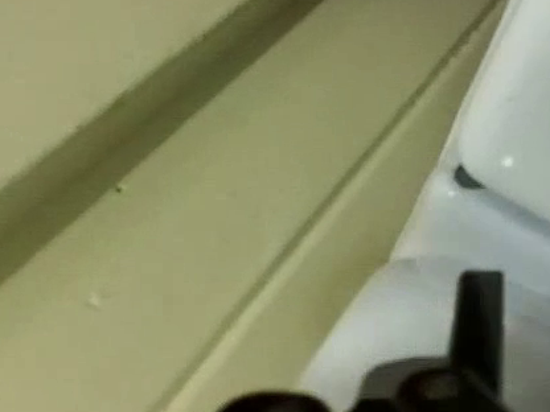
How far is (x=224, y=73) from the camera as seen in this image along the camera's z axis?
0.37 meters

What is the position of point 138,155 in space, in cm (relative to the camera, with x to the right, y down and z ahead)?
(-4.2, -1.6, 32.9)

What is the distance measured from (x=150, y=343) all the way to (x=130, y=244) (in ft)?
0.12

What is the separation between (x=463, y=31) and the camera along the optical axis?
42.8 cm

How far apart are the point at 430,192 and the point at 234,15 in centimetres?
17.6

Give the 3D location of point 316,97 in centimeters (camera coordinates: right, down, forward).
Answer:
(1.6, -4.1, 37.3)

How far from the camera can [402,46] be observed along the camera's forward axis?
409mm

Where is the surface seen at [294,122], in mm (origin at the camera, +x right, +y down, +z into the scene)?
(8, -30, 360)

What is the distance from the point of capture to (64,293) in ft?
0.95

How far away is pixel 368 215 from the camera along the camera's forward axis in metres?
0.34

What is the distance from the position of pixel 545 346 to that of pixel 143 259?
0.473ft

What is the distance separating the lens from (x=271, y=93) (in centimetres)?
36.9

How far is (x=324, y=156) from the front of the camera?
1.154 ft

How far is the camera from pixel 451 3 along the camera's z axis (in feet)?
1.45

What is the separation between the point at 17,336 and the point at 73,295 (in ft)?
0.06

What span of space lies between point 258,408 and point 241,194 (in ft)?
0.71

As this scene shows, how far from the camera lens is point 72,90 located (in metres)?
0.32
